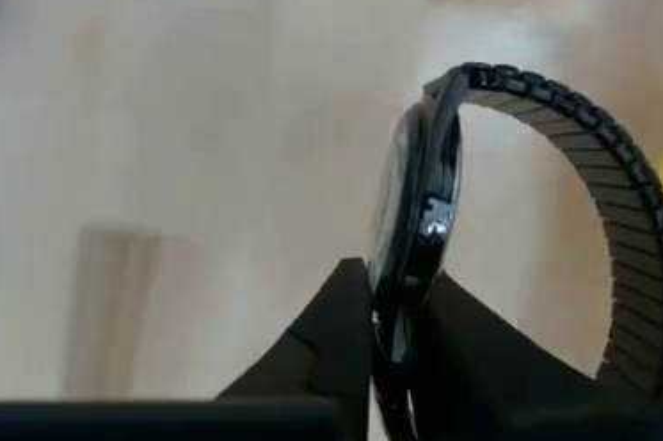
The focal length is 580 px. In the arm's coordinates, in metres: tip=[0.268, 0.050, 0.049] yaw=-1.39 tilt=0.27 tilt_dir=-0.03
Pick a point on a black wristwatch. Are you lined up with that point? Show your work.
Black wristwatch: pixel (649, 324)
Where the gripper would land: (357, 229)
Gap right in the picture ≈ 0.039 m
Gap up in the picture ≈ -0.002 m
Picture right, in the arm's axes = (cos(yaw), sin(yaw)) = (cos(-1.39), sin(-1.39)) = (0.180, -0.984)
Picture up, in the arm's axes = (-sin(yaw), cos(yaw)) = (0.984, 0.180)
Move = gap right × picture right + gap up × picture up = 0.039 × (0.180, -0.984) + (-0.002) × (0.984, 0.180) = (0.005, -0.039) m
New position = tip + move = (0.268, 0.050) + (0.005, -0.039) = (0.273, 0.011) m
Length of the move = √(0.005² + (-0.039)²) = 0.039 m
Lined up (within 0.02 m)? 0.039 ≥ 0.02, so no
